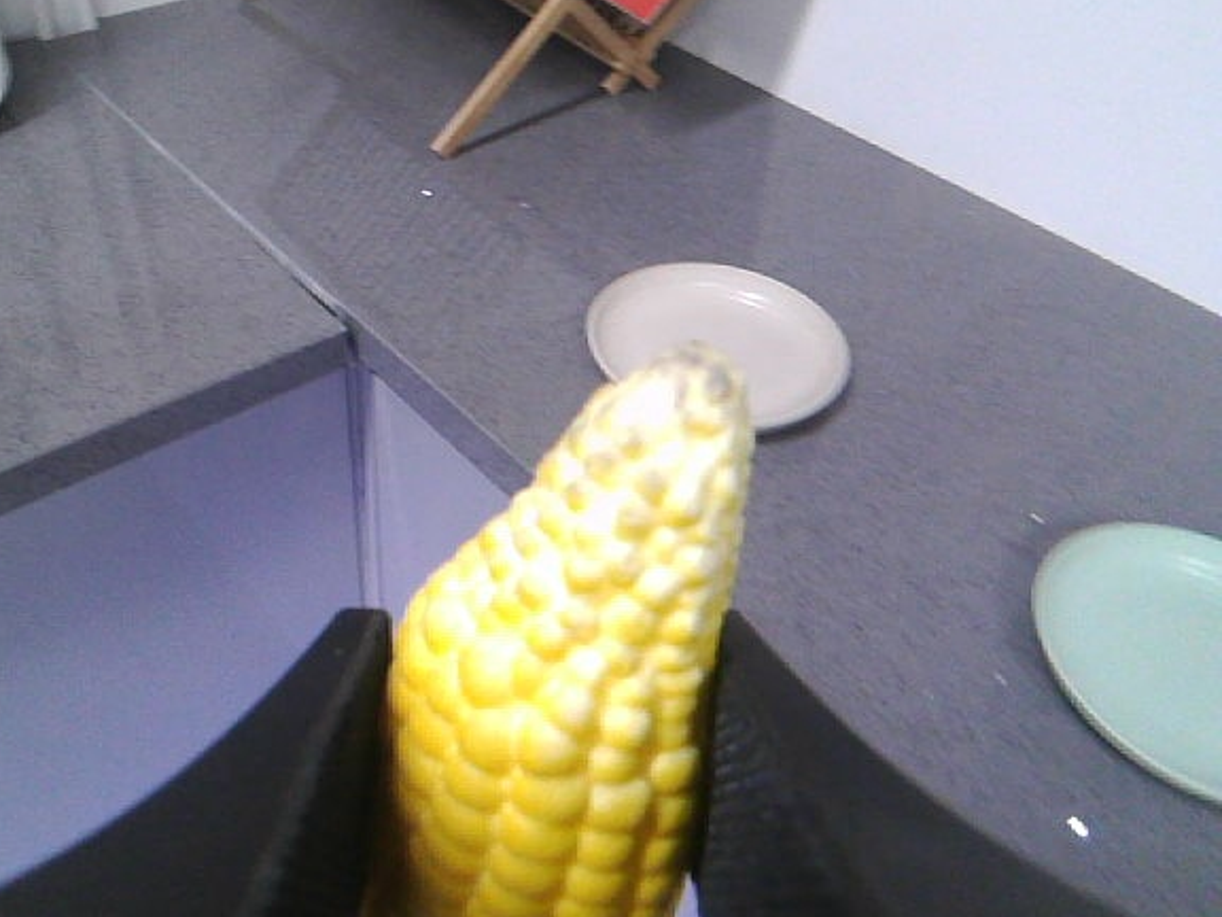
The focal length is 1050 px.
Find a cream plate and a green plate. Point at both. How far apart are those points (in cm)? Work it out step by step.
Cream plate: pixel (786, 342), depth ≈ 84.7 cm
Green plate: pixel (1125, 591), depth ≈ 68.3 cm
Gap across the image ≈ 24.8 cm
Depth gap = 84.7 - 68.3 = 16.4 cm
Distance = √(gap across the image² + depth gap²) = √(24.8² + 16.4²) = 29.7 cm
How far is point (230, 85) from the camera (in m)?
1.118
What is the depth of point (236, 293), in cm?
85.9
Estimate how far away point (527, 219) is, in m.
0.971
